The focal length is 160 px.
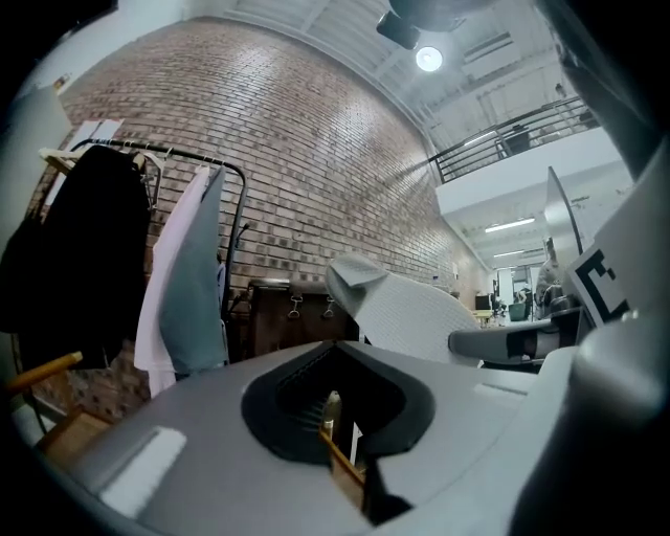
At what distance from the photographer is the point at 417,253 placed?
171.8cm

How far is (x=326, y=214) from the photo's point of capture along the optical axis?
40.80 inches

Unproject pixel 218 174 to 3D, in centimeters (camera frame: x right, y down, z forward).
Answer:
(-30.0, -23.5, 31.7)

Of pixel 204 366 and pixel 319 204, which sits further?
pixel 319 204

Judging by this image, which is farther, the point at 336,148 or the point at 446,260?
the point at 446,260

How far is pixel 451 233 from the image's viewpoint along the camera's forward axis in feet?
9.423

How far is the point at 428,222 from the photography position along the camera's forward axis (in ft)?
6.909

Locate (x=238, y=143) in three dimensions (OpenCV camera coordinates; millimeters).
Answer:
(-589, -741, 728)

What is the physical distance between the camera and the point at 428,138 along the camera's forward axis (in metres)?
3.421

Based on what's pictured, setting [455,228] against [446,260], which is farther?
[455,228]

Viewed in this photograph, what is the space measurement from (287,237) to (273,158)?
538mm

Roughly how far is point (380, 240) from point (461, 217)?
2557mm

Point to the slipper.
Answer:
(409, 314)

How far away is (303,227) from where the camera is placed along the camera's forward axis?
92.4 centimetres

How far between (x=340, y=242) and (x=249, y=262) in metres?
0.597

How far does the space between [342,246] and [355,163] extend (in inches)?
33.76

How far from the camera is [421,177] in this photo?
2299 millimetres

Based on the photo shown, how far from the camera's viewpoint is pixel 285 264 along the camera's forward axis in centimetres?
83.3
